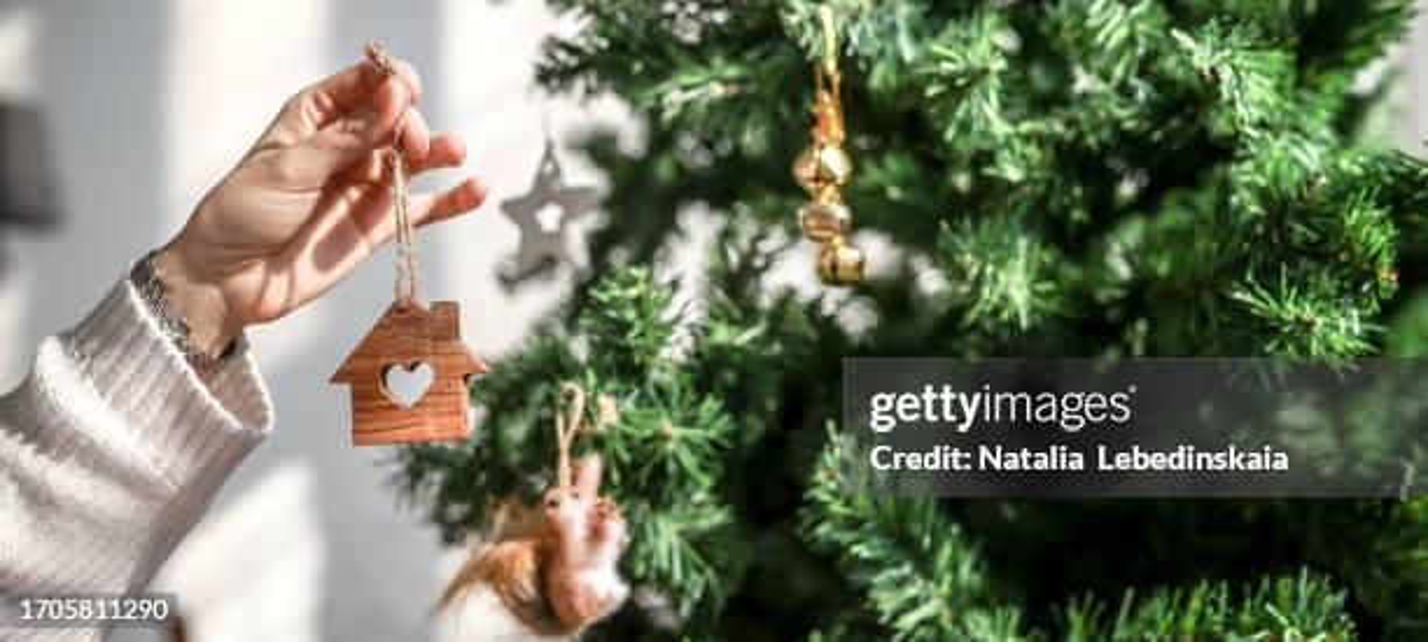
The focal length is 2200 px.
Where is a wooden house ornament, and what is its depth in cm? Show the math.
Pixel: (402, 358)
Edge pixels: (383, 442), (442, 302)
Span in the image = √((442 − 383)² + (442 − 302)²) = 152 px
Real span ≈ 6.1 cm
Distance = focal length × real span / span in the image = 2200 × 6.1 / 152 = 88.3 cm
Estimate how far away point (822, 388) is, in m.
1.038
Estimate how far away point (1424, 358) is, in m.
0.922
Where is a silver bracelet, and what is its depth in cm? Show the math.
Pixel: (171, 316)
Edge pixels: (134, 264), (213, 370)
Span in the image = √((213 − 134)² + (370 − 264)²) = 132 px
Real span ≈ 5.6 cm
Distance = focal length × real span / span in the image = 2200 × 5.6 / 132 = 93.3 cm
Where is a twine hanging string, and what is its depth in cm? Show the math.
Pixel: (397, 192)
Edge pixels: (379, 43), (411, 304)
Span in the image = √((411 − 379)² + (304 − 43)²) = 263 px
Real span ≈ 10.7 cm
Distance = focal length × real span / span in the image = 2200 × 10.7 / 263 = 89.5 cm
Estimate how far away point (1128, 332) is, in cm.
99.9
